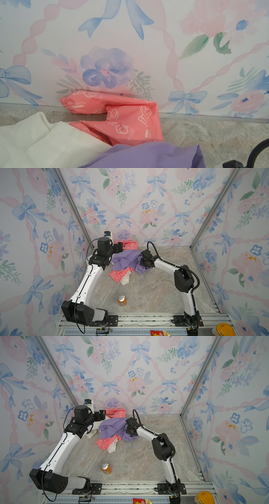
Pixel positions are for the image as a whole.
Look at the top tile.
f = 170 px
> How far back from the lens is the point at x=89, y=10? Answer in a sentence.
From the lens, the point at x=89, y=10 is about 0.376 m away.
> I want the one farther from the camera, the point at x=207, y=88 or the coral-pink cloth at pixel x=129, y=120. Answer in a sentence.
Looking at the point at x=207, y=88 and the coral-pink cloth at pixel x=129, y=120, the one further back is the point at x=207, y=88.
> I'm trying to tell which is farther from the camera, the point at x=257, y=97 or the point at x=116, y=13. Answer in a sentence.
Depth comparison of the point at x=257, y=97 and the point at x=116, y=13: the farther is the point at x=257, y=97.
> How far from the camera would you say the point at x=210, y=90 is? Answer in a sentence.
The range from the camera to the point at x=210, y=90 is 0.589 m.
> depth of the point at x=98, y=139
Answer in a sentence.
The point at x=98, y=139 has a depth from the camera of 0.357 m.
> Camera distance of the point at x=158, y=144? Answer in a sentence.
The estimated depth of the point at x=158, y=144 from the camera is 0.359 m.
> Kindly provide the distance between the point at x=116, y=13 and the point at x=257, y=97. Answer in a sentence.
The segment joining the point at x=116, y=13 and the point at x=257, y=97 has a length of 0.616 m.
